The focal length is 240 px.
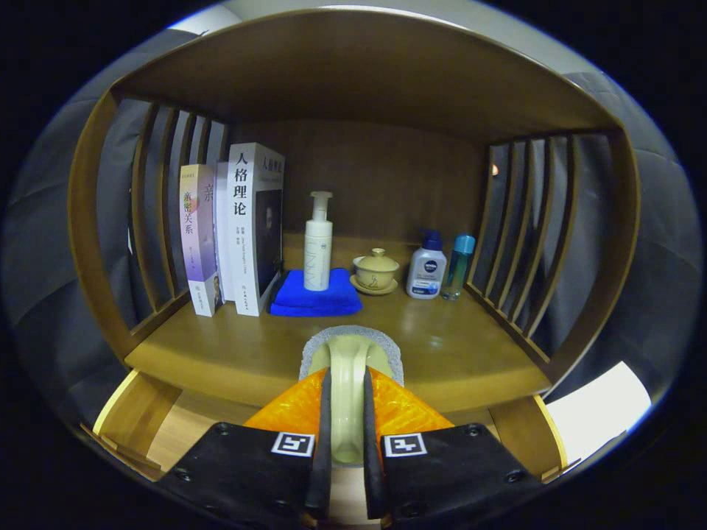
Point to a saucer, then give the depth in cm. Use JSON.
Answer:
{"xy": [376, 292], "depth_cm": 40.3}

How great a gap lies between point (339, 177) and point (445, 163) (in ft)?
0.700

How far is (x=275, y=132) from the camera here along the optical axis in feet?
1.272

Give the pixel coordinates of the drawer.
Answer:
[135,419]

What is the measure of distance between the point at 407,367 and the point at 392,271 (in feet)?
0.628

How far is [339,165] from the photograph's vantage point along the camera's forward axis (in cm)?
42.0

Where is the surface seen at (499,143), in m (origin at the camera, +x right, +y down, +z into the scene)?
(0.280, -0.273, 0.345)

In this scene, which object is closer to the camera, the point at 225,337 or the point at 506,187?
the point at 225,337

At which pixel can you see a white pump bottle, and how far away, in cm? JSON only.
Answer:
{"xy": [319, 243], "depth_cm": 36.2}

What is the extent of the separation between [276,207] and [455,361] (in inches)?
14.79

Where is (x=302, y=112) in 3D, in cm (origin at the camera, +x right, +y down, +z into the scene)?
(-9.0, -31.2, 33.8)

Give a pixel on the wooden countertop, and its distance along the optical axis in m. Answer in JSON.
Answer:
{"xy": [230, 346], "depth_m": 0.246}

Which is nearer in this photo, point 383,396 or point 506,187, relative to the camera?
point 383,396

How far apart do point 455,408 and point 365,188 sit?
1.390 ft

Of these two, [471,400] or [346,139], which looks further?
[346,139]

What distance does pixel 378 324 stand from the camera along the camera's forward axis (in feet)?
1.075

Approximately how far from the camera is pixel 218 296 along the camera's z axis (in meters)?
0.317

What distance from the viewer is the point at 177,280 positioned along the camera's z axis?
0.301m

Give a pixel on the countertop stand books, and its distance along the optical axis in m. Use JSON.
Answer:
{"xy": [236, 225], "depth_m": 0.271}

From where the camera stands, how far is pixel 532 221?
287 mm

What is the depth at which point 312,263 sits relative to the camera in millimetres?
372

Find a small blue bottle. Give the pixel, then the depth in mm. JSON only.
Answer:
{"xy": [459, 266], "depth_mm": 393}

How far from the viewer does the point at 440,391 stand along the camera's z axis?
20.5 centimetres
